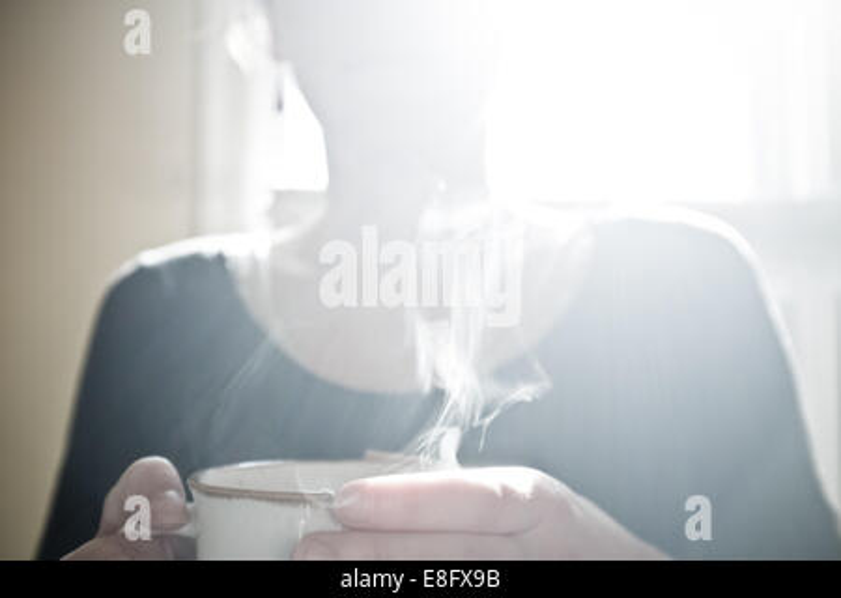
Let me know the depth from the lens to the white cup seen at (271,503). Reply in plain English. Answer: Roughly 45.1 cm from the viewpoint.
